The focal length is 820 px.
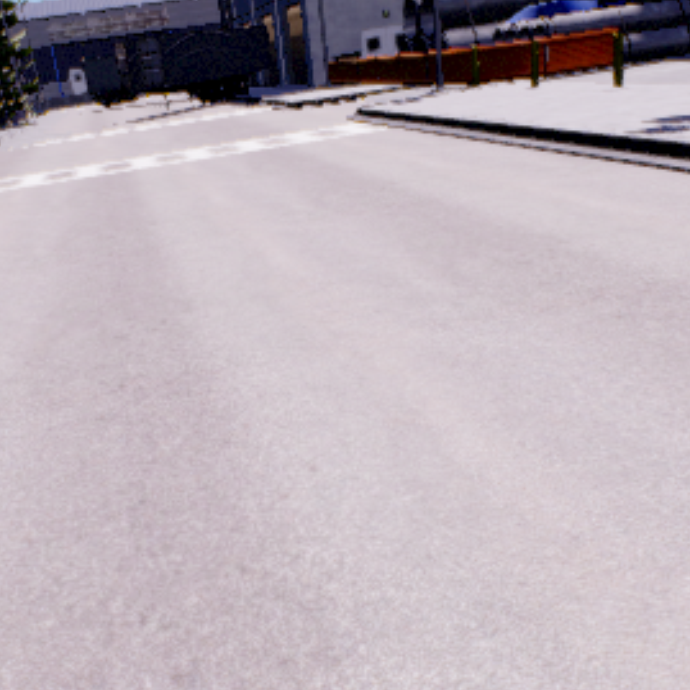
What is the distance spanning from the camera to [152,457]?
15.4ft

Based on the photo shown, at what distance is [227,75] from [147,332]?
1645 inches

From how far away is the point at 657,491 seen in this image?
12.8 feet

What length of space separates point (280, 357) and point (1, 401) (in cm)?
209

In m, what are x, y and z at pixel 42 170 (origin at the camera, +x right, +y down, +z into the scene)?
(-8.52, -4.82, 22.41)

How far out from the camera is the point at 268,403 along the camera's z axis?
5.29 m

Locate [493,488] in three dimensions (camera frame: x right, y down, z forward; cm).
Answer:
(70, 71, 405)

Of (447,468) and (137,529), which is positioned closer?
(137,529)

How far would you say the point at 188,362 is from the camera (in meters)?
6.19

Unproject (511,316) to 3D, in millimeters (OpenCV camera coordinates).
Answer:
(1231, -194, 6454)

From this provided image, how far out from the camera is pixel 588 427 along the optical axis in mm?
4582

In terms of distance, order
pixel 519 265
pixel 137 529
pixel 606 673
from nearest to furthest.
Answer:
1. pixel 606 673
2. pixel 137 529
3. pixel 519 265

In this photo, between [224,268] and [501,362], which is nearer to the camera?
[501,362]

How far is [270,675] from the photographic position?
9.53 ft

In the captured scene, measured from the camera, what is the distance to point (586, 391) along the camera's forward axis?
5.03 m

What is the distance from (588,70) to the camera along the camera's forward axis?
3045cm

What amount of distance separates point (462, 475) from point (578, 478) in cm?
54

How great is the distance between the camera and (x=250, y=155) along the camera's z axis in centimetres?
1947

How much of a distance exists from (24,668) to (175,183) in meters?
14.2

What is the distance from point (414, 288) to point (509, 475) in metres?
3.50

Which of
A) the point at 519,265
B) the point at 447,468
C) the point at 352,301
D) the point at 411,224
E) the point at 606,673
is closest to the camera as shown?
the point at 606,673

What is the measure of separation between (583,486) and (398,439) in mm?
1049

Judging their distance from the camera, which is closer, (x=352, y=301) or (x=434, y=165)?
(x=352, y=301)
